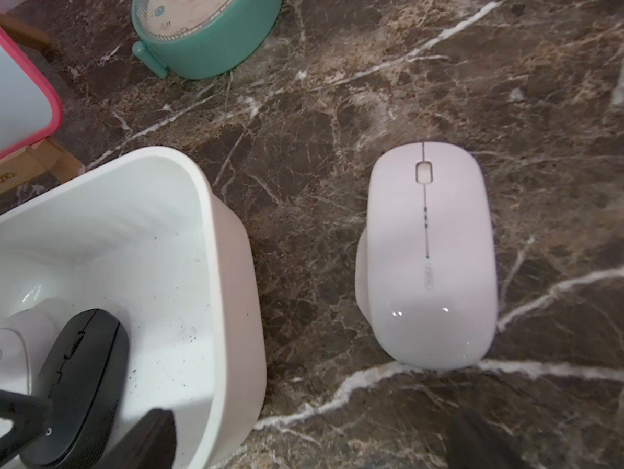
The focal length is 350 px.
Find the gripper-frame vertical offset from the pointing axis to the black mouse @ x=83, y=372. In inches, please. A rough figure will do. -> 3 down
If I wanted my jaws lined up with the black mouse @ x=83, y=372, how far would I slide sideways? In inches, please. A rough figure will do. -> 5 to the left
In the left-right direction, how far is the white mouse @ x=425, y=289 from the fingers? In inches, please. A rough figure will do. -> 2 to the right
